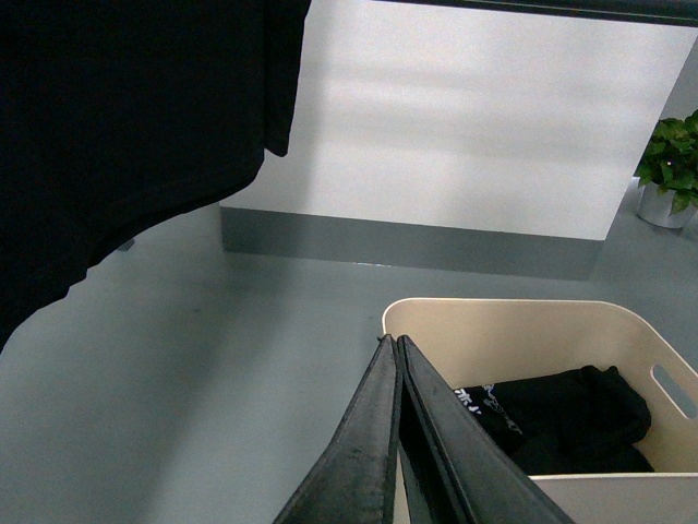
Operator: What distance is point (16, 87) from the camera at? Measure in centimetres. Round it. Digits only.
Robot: 21
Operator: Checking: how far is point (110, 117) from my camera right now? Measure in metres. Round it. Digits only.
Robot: 0.26
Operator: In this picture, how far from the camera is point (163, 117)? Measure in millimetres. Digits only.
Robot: 288
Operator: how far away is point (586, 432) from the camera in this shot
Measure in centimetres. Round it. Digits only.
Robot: 58
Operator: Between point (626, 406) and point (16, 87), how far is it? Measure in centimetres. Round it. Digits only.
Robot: 67
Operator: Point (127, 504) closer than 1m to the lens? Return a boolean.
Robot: true
